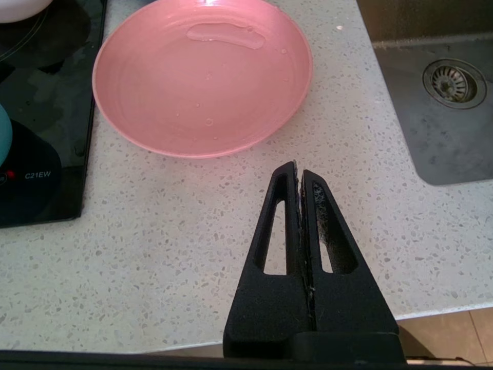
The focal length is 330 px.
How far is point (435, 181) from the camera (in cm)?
29.0
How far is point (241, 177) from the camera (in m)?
0.292
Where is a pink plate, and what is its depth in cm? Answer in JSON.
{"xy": [204, 65], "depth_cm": 35.3}
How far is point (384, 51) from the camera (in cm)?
63.6
